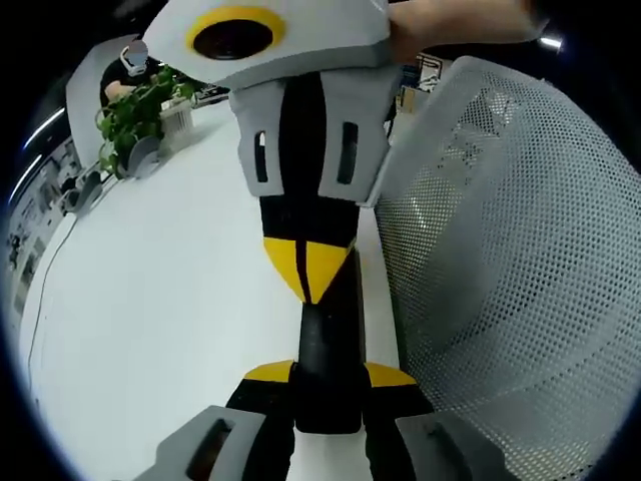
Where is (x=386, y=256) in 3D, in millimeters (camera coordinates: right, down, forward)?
(53, -3, 201)

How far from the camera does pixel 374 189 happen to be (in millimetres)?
82

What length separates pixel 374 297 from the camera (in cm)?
15.6

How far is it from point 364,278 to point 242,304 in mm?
97

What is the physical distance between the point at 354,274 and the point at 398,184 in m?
0.13

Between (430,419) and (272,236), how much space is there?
10.6 centimetres

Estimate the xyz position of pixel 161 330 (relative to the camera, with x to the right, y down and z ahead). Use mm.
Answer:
(-141, 59, 126)

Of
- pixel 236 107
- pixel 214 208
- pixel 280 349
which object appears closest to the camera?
pixel 236 107

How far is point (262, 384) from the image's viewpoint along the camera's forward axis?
0.233ft

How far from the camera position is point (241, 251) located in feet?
0.59

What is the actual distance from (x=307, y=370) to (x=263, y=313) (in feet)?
0.19

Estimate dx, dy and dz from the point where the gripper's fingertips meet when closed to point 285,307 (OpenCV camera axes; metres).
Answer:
(-0.031, -0.016, 0.025)

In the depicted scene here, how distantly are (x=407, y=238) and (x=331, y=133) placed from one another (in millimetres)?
137

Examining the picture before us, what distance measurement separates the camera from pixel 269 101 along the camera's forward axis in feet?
0.24

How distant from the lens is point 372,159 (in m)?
0.07

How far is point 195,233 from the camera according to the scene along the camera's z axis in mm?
194

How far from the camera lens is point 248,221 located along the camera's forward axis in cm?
20.5

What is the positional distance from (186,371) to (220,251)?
113mm

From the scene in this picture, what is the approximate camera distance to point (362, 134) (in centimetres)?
7.1

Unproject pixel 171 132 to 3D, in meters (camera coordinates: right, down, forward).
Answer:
(-0.395, -0.312, 0.338)

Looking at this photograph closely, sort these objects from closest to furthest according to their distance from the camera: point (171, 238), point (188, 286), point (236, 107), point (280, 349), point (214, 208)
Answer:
point (236, 107) → point (280, 349) → point (188, 286) → point (171, 238) → point (214, 208)

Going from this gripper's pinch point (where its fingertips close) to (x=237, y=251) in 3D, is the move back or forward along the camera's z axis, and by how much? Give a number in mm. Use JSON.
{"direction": "forward", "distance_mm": 56}

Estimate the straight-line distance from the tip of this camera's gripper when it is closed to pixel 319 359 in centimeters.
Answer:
1.6

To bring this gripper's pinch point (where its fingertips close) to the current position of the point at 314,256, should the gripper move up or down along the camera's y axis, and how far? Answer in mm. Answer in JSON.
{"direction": "up", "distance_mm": 52}

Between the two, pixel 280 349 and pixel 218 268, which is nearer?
pixel 280 349

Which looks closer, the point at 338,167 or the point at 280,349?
the point at 338,167
